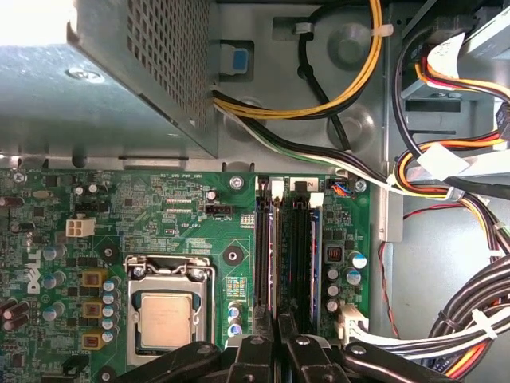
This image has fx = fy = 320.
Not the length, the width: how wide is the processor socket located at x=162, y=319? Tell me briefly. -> Maybe 3.0 cm.
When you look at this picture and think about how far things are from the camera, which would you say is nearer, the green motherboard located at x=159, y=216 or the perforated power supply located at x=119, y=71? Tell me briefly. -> The nearer one is the perforated power supply.
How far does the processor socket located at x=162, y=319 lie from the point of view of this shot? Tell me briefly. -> The processor socket located at x=162, y=319 sits about 18.3 cm away.
